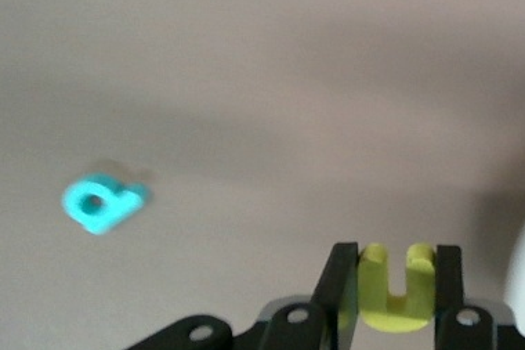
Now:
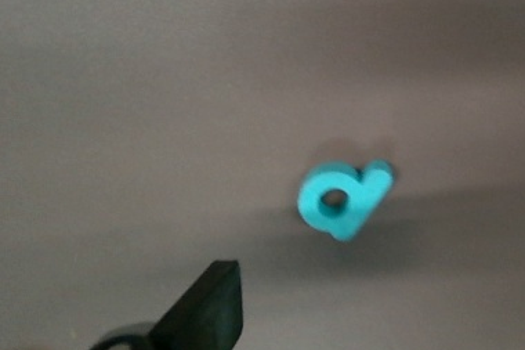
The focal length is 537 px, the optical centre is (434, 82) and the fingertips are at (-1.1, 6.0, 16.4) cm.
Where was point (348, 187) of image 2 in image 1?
[106, 197]
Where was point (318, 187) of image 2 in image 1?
[82, 190]
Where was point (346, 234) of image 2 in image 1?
[95, 229]
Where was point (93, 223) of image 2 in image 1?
out of view
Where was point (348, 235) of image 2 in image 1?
[97, 230]
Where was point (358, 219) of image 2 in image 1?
[107, 222]
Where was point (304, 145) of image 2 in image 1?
[88, 156]
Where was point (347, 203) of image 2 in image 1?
[104, 208]
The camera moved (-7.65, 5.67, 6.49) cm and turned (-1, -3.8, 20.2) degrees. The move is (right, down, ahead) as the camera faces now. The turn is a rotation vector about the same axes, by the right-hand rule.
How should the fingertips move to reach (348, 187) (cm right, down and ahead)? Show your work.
Match in image 1: (106, 197)
Lens distortion: small
Without the rotation = (106, 197) rotated by (1, 3.8, -20.2) degrees = (209, 280)
Parallax in x = 209 - 348 = -139 px
Pixels from centre = 209 - 434 = -225 px
Depth = (focal length * move right - pixels from centre * move ahead) / parallax = (537 * (-7.65) - (-225) * 6.49) / (-139) = (-4108.05 - (-1460.25)) / (-139) = -2647.8 / (-139) = 19.0 cm
Right of the camera = (x - centre x) * depth / focal length = (348 - 434) * 19.0 / 537 = -3.0 cm
Down from the camera = (y - centre y) * depth / focal length = (187 - 82) * 19.0 / 537 = 3.7 cm
Offset = (right, down, depth) - fingertips = (-3.0, 3.7, 19.0) - (-1.1, 6.0, 16.4) = (-1.9, -2.3, 2.6) cm
If I closed now, would that point be between the fingertips? no
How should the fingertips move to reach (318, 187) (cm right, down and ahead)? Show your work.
Match in image 1: (82, 190)
Lens distortion: small
Without the rotation = (82, 190) rotated by (1, 3.8, -20.2) degrees = (186, 281)
Parallax in x = 186 - 318 = -132 px
Pixels from centre = 186 - 434 = -248 px
Depth = (focal length * move right - pixels from centre * move ahead) / parallax = (537 * (-7.65) - (-248) * 6.49) / (-132) = (-4108.05 - (-1609.52)) / (-132) = -2498.53 / (-132) = 18.9 cm
Right of the camera = (x - centre x) * depth / focal length = (318 - 434) * 18.9 / 537 = -4.1 cm
Down from the camera = (y - centre y) * depth / focal length = (187 - 82) * 18.9 / 537 = 3.7 cm
Offset = (right, down, depth) - fingertips = (-4.1, 3.7, 18.9) - (-1.1, 6.0, 16.4) = (-3.0, -2.3, 2.5) cm
If I closed now, would that point be between the fingertips? no
